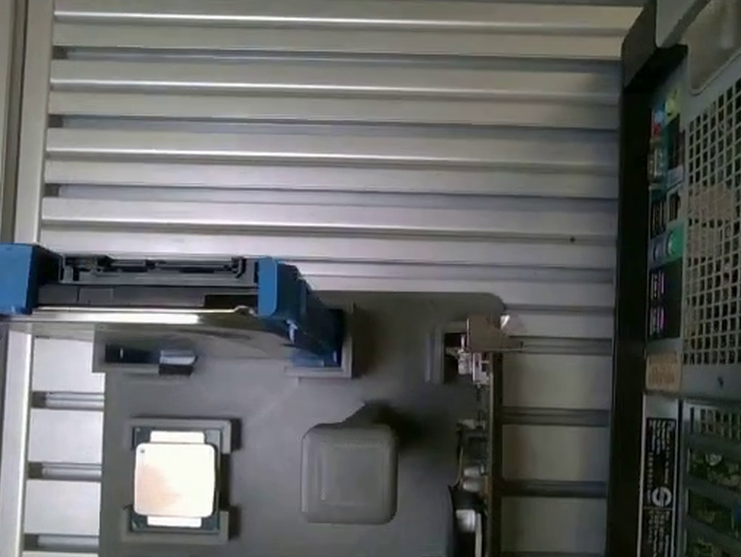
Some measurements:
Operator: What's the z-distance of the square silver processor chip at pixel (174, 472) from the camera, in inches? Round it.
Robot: approximately 12 in
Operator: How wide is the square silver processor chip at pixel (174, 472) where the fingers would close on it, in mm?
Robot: approximately 42 mm
